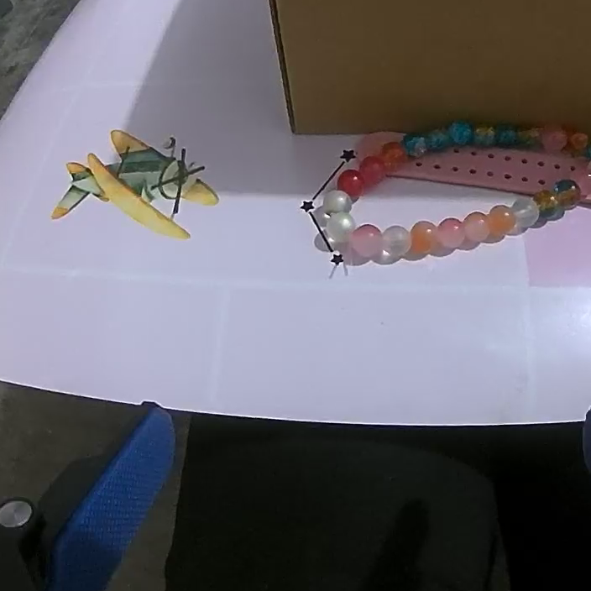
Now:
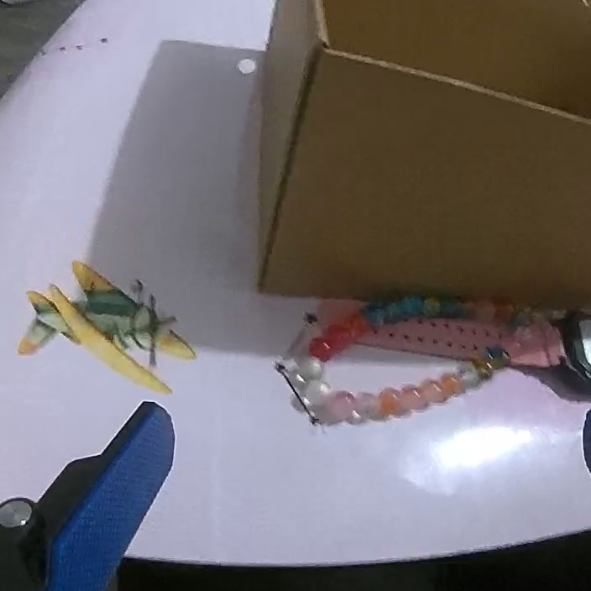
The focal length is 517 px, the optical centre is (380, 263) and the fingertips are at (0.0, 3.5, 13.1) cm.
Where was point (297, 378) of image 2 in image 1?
[323, 216]
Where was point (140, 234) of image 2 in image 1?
[181, 99]
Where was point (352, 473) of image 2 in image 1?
[375, 321]
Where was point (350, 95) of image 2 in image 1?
out of view
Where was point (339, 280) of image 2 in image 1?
[379, 112]
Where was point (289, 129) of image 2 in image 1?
out of view
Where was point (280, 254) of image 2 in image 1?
[297, 85]
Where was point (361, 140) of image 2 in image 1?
out of view
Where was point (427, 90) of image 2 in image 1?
out of view
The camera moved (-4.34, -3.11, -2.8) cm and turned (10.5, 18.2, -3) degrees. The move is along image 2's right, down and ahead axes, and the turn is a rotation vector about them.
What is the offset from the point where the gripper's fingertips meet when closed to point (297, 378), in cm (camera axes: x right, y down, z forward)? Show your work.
In image 1: (323, 216)
Lens distortion: small
Without the rotation = (323, 216) rotated by (-10.5, -18.2, 3) degrees = (144, 304)
Shift in x = 144 - 297 = -153 px
Pixels from centre = 144 - 380 = -236 px
Depth = (focal length * move right - pixels from centre * move ahead) / shift = (517 * (-4.34) - (-236) * (-2.8)) / (-153) = (-2243.78 - 660.8) / (-153) = -2904.58 / (-153) = 19.0 cm
Right of the camera = (x - centre x) * depth / focal length = (297 - 380) * 19.0 / 517 = -3.1 cm
Down from the camera = (y - centre y) * depth / focal length = (378 - 263) * 19.0 / 517 = 4.2 cm
From the fingertips = (right, down, depth) - fingertips = (-3.1, 4.2, 19.0) - (0.0, 3.5, 13.1) = (-3.1, 0.7, 5.9) cm
Between the fingers? no
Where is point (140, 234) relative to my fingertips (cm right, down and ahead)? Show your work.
In image 1: (181, 99)
Lens distortion: noticeable, but triangulation still works here
Without the rotation = (181, 99) rotated by (-10.5, -18.2, 3) degrees = (-18, 162)
Shift in x = -18 - 140 = -158 px
Pixels from centre = -18 - 380 = -398 px
Depth = (focal length * move right - pixels from centre * move ahead) / shift = (517 * (-4.34) - (-398) * (-2.8)) / (-158) = (-2243.78 - 1114.4) / (-158) = -3358.18 / (-158) = 21.3 cm
Right of the camera ~ -10.8 cm
Down from the camera ~ -1.3 cm
From the fingertips = (right, down, depth) - fingertips = (-10.8, -1.3, 21.3) - (0.0, 3.5, 13.1) = (-10.8, -4.8, 8.2) cm
Between the fingers? no
